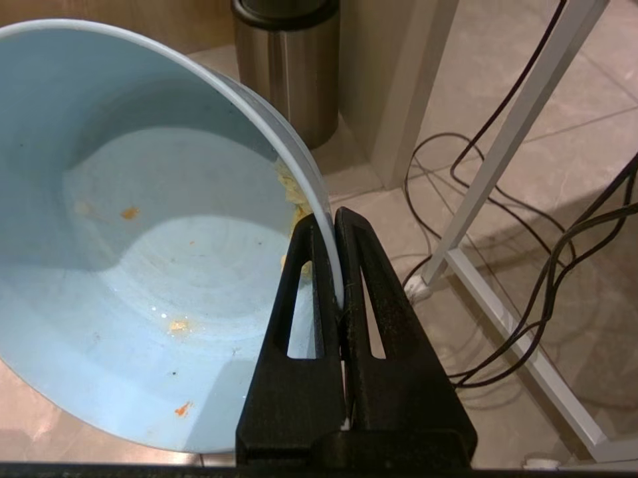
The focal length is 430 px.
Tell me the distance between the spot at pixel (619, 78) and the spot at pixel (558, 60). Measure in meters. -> Around 0.986m.
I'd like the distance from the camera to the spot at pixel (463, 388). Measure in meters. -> That's 0.720m.
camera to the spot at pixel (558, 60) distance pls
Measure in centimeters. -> 39.4cm.
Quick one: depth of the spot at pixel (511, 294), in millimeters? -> I'd say 817mm.
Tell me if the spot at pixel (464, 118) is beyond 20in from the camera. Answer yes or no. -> Yes
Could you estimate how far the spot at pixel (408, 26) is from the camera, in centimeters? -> 66.6cm or so.
